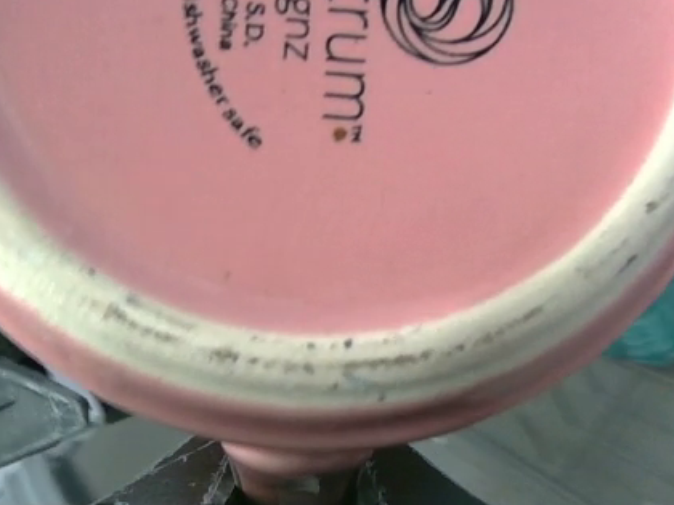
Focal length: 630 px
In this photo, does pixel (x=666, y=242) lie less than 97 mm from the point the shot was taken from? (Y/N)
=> Y
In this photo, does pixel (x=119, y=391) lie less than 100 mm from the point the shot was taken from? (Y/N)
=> Y
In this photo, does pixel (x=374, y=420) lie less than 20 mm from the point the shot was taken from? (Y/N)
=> N
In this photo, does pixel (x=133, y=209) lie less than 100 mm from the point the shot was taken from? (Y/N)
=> Y
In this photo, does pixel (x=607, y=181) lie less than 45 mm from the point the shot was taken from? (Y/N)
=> N
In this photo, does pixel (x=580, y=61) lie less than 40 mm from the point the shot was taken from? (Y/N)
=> N
